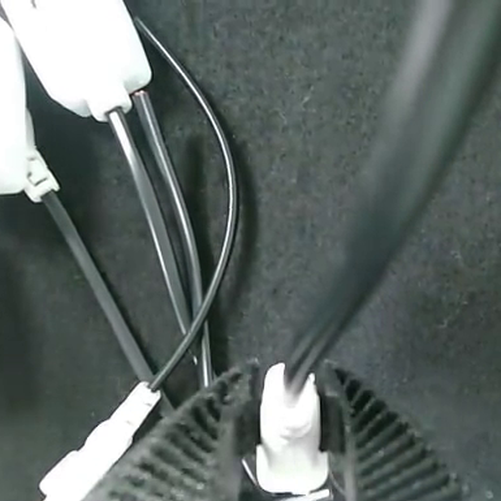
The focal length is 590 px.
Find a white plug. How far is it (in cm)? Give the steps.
Location: (81, 44)
Endpoints: (34, 69), (132, 24)
Apparent span = √((132 - 34)² + (69 - 24)²) = 108 px
True span ≈ 3.0 cm
Depth = focal length × true span / apparent span = 590 × 3.0 / 108 = 16.4 cm
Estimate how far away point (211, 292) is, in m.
0.171
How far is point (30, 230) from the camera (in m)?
0.189
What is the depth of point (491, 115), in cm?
17.4
